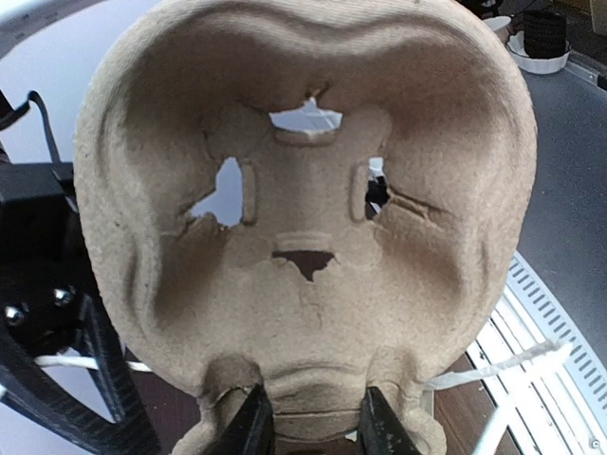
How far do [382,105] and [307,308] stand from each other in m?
0.064

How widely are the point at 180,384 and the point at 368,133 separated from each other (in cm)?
9.1

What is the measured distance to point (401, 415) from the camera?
0.281 feet

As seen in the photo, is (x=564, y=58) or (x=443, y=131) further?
(x=564, y=58)

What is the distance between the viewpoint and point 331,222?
0.106 m

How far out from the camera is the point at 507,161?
0.063 metres

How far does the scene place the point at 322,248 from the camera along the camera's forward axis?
10.7 centimetres

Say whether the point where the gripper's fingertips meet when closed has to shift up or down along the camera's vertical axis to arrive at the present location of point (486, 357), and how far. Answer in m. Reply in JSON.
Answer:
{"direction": "down", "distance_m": 0.088}

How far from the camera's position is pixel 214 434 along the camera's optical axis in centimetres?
8.1

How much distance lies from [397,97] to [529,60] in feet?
2.030

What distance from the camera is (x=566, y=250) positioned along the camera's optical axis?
12.41 inches

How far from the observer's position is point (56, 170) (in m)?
0.089

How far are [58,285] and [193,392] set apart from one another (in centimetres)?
6.5

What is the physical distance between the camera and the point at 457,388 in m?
0.316

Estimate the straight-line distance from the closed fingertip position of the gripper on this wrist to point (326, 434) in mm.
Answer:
12

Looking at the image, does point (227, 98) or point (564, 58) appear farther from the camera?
point (564, 58)

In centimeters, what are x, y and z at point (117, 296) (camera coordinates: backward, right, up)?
(-6.1, -4.3, -1.3)

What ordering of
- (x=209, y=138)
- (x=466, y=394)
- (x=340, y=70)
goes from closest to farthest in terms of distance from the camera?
(x=340, y=70)
(x=209, y=138)
(x=466, y=394)

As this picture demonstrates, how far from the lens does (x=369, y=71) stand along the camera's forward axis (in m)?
0.064

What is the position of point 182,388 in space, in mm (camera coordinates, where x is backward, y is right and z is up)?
(-75, -35, -41)

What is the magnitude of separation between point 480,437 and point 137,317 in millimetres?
367

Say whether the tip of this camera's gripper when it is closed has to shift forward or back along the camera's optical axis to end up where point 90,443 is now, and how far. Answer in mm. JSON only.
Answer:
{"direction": "back", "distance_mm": 26}

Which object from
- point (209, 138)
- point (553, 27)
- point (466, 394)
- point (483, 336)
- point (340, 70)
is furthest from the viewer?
point (553, 27)

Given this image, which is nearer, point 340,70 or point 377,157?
point 340,70

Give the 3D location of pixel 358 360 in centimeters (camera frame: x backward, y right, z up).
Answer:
(-8.2, 1.3, -3.4)

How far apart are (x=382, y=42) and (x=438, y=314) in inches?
2.77

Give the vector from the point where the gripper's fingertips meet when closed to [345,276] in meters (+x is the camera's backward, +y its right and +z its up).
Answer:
(-0.011, 0.010, 0.040)
